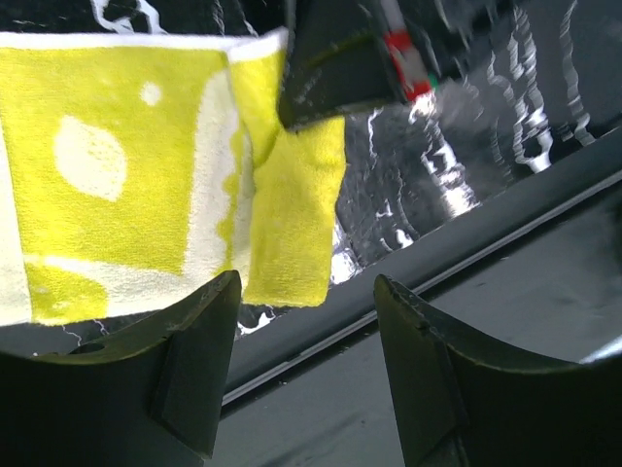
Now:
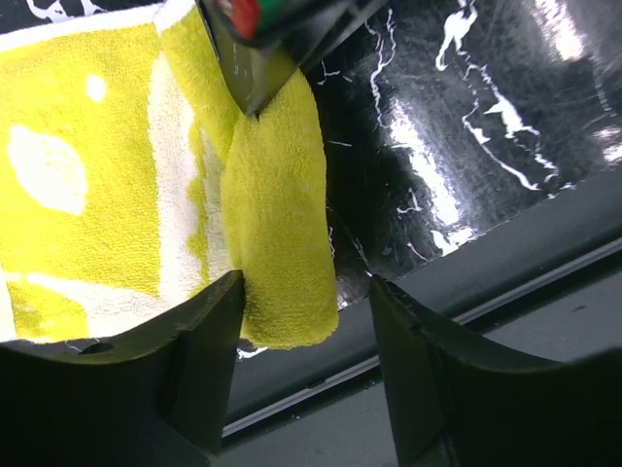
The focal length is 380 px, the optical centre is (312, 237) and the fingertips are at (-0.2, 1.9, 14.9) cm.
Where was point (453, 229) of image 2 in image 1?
[411, 229]
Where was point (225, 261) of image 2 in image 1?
[247, 243]
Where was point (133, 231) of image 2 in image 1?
[164, 217]
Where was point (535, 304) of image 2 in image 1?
[453, 283]
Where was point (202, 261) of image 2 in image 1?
[228, 243]
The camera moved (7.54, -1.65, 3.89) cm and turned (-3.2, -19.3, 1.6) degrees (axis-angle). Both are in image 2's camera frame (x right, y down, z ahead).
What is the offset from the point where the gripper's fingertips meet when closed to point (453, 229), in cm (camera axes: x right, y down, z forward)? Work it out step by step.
In image 1: (411, 229)
Lens distortion: small
Without the rotation = (411, 229) rotated by (3.2, 19.3, -1.6) degrees = (567, 199)
Disparity in x = 567 - 453 = 114 px
Pixels from centre = 567 - 312 = 255 px
Depth = (focal length * move right - pixels from centre * move ahead) / disparity = (380 * 7.54 - 255 * 3.89) / 114 = (2865.2 - 991.95) / 114 = 1873.25 / 114 = 16.4 cm
Right of the camera = (x - centre x) * depth / focal length = (453 - 312) * 16.4 / 380 = 6.1 cm
Down from the camera = (y - centre y) * depth / focal length = (229 - 237) * 16.4 / 380 = -0.3 cm
From the fingertips = (right, down, depth) - fingertips = (6.1, -0.3, 16.4) - (-0.2, 1.9, 14.9) = (6.3, -2.2, 1.5) cm
Between the fingers? no
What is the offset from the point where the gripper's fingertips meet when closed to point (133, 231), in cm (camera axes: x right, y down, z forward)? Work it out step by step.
In image 1: (164, 217)
Lens distortion: small
Without the rotation = (164, 217) rotated by (3.2, 19.3, -1.6) degrees = (298, 200)
Disparity in x = 298 - 133 = 165 px
Pixels from centre = 298 - 312 = -14 px
Depth = (focal length * move right - pixels from centre * move ahead) / disparity = (380 * 7.54 - (-14) * 3.89) / 165 = (2865.2 - (-54.46)) / 165 = 2919.66 / 165 = 17.7 cm
Right of the camera = (x - centre x) * depth / focal length = (133 - 312) * 17.7 / 380 = -8.3 cm
Down from the camera = (y - centre y) * depth / focal length = (231 - 237) * 17.7 / 380 = -0.3 cm
From the fingertips = (right, down, depth) - fingertips = (-8.3, -0.3, 17.7) - (-0.2, 1.9, 14.9) = (-8.1, -2.2, 2.8) cm
Between the fingers? no
